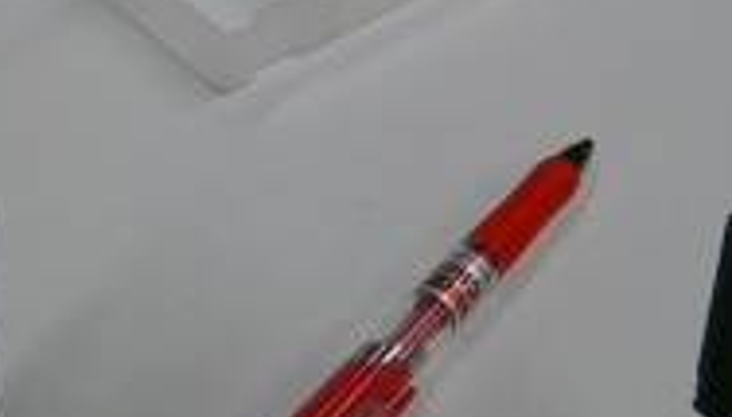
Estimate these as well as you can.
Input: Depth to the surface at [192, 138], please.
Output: 22.0 centimeters
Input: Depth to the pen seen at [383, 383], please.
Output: 17.0 centimeters
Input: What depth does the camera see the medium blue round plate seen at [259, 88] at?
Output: I can't answer that: there isn't a medium blue round plate in the photo.
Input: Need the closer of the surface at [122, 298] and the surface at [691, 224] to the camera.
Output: The surface at [122, 298]
